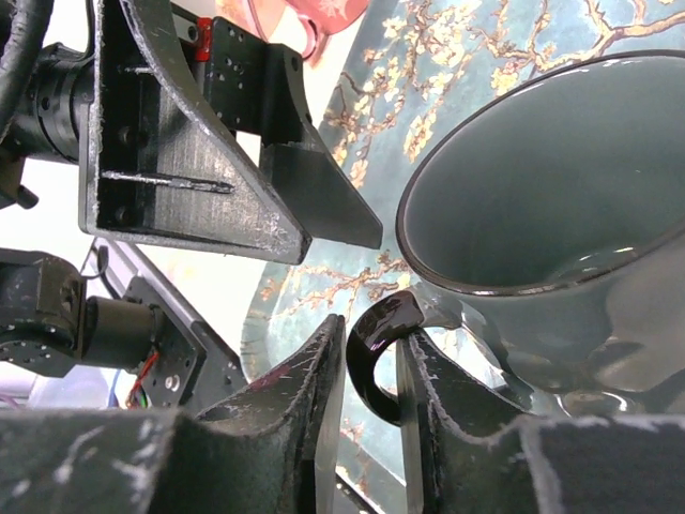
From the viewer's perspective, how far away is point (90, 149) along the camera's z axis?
17.7cm

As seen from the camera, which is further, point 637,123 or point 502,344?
point 637,123

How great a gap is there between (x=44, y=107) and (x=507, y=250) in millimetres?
223

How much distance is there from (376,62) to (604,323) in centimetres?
28.9

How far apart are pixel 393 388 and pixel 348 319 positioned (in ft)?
0.18

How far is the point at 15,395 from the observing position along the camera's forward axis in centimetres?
64.1

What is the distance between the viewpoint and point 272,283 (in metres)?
0.34

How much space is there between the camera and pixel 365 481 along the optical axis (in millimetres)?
237

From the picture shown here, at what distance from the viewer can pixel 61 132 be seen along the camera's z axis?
0.23 m

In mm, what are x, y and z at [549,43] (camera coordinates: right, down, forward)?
(109, -112, 233)

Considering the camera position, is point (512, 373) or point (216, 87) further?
point (216, 87)

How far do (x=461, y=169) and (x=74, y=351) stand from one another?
1.222ft

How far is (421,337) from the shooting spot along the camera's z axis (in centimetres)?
11.8

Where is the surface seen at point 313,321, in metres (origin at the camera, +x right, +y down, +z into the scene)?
(-0.019, 0.043, 0.310)

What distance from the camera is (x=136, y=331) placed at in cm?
44.2

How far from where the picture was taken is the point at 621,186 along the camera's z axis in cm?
15.5

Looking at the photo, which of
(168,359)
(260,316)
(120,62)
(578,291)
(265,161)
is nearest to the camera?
(578,291)

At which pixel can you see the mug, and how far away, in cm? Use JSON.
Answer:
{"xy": [593, 214], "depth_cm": 16.7}
